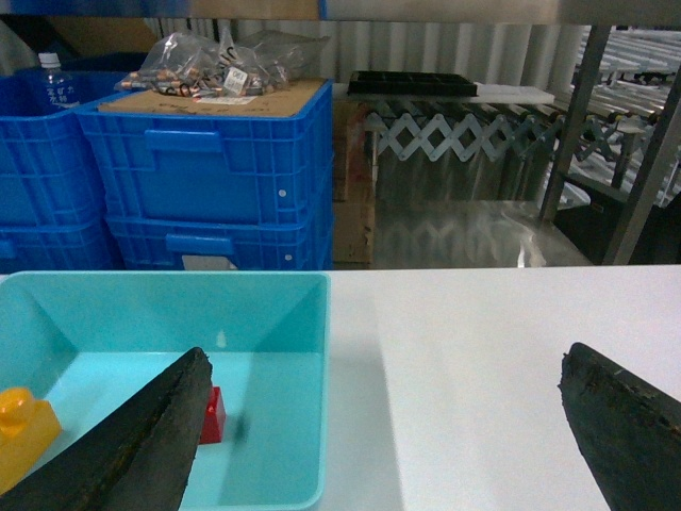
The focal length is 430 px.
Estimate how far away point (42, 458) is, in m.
0.351
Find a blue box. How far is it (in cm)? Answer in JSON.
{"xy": [86, 338], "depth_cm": 45.4}
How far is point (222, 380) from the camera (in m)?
0.432
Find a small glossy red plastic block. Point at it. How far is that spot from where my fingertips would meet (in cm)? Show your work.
Where the fingertips would meet: at (384, 362), depth: about 10.1 cm
Small glossy red plastic block: at (214, 421), depth: about 35.7 cm
Forward = object depth - fingertip depth = 35.7 - 10.1 = 25.6 cm
Right of the fingertips: about -11.9 cm
Down from the fingertips: about 10.7 cm
Total distance = sqrt(forward^2 + right^2 + down^2) = sqrt(25.6^2 + (-11.9)^2 + 10.7^2) = 30.2 cm
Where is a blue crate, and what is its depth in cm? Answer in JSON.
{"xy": [247, 170], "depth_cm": 60.6}
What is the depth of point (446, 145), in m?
1.500
